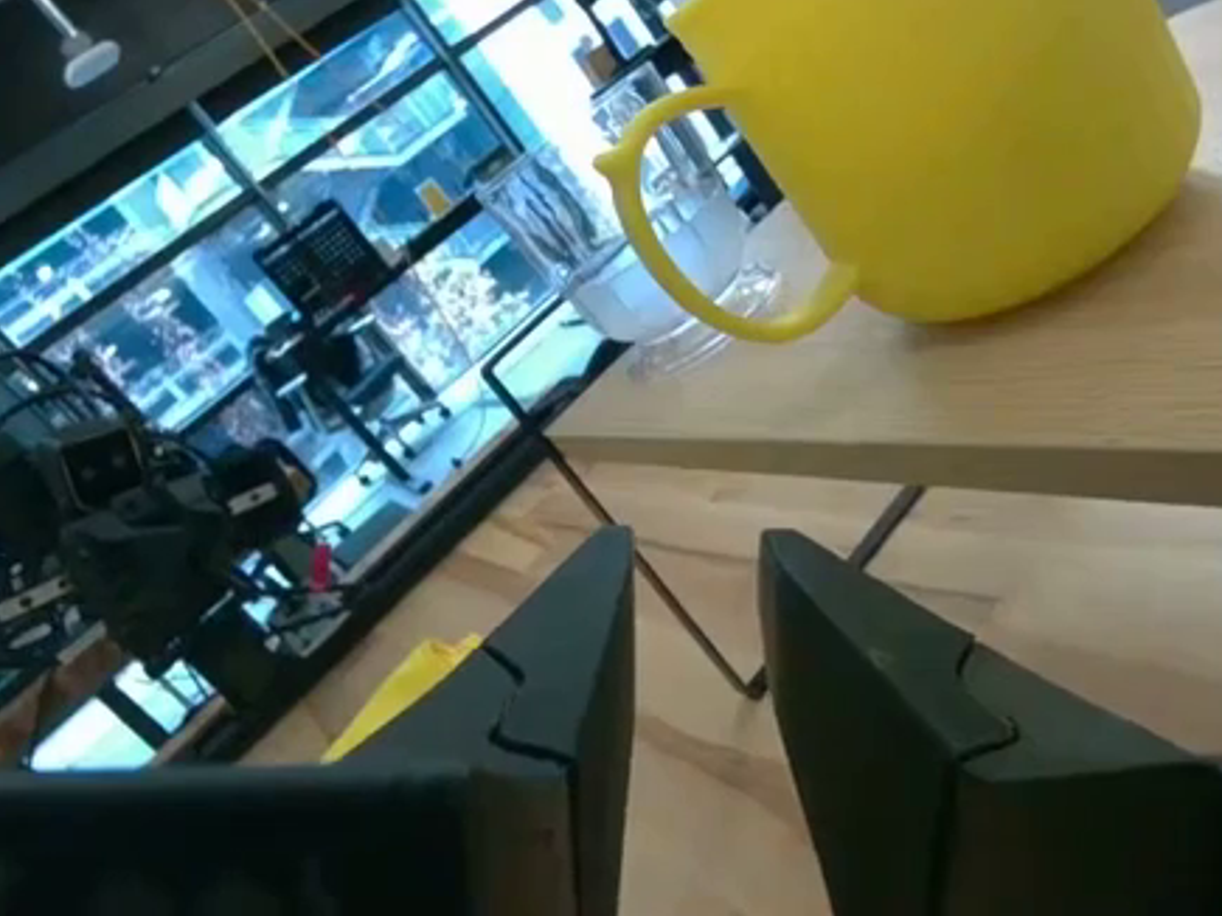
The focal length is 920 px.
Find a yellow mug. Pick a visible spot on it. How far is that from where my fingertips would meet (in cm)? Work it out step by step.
Where the fingertips would meet: pixel (718, 565), depth ≈ 10.9 cm
Yellow mug: pixel (931, 46), depth ≈ 15.9 cm
Ahead = object depth - fingertip depth = 15.9 - 10.9 = 5.0 cm
Right of the fingertips ≈ 4.2 cm
Down from the fingertips ≈ -8.2 cm
Total distance = √(ahead² + right² + down²) = √(5.0² + 4.2² + (-8.2)²) = 10.5 cm
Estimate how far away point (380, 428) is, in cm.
475.6
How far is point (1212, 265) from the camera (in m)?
0.164
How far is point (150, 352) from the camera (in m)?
4.472
